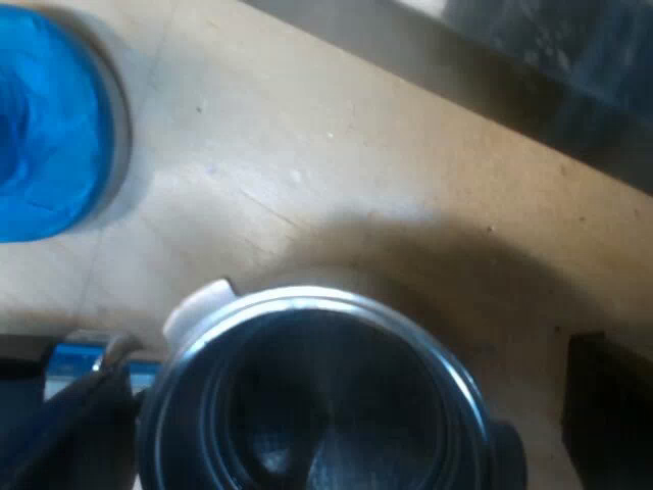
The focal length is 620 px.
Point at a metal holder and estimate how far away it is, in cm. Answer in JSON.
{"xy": [316, 398], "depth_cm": 12.5}
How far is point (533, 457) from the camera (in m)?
0.132
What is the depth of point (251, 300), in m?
0.107
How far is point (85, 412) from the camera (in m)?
0.087
